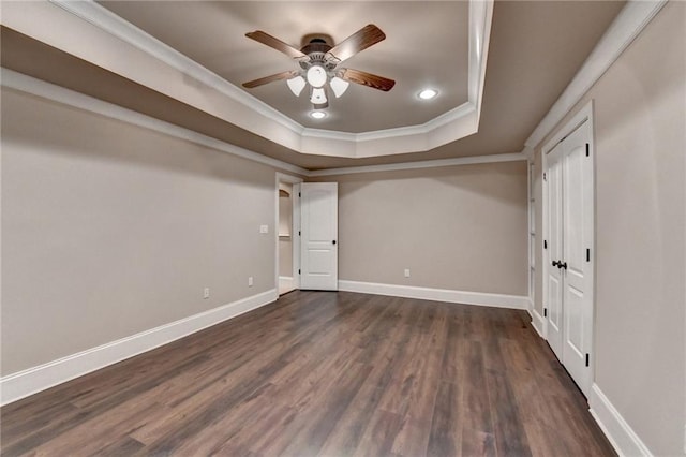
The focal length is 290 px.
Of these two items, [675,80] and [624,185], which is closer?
[675,80]

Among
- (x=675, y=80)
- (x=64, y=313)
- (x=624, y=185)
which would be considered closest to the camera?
(x=675, y=80)

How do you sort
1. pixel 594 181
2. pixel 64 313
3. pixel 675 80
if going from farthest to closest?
pixel 64 313 > pixel 594 181 > pixel 675 80

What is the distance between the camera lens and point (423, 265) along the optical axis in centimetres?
507

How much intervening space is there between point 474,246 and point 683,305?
3.57 m

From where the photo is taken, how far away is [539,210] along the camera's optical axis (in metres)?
3.53

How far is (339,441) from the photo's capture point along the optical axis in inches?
69.0

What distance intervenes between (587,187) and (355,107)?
8.39 ft

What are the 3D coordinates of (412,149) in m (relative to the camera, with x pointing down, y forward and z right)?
(-1.23, 4.48, 1.08)

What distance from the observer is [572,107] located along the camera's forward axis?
2.47 meters

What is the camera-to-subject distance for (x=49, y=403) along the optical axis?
2.09 m

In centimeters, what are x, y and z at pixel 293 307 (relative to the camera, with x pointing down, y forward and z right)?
(125, 457, -79)

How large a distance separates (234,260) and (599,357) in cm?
398

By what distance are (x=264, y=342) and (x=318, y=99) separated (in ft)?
8.52

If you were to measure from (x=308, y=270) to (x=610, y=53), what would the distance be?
16.5 feet

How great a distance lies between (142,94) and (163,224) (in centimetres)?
133

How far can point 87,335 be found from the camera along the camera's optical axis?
254cm

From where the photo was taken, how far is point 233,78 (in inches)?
114

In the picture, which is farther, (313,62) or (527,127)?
(527,127)

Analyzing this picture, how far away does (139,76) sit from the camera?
2.30 metres

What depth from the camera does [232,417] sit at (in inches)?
77.4

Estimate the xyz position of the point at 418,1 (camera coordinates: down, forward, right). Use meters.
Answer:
(-1.50, 1.91, 0.50)
